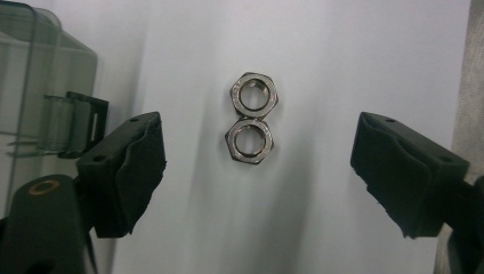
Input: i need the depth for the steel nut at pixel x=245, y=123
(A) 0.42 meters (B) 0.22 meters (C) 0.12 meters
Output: C
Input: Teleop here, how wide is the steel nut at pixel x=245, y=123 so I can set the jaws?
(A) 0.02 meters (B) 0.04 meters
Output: A
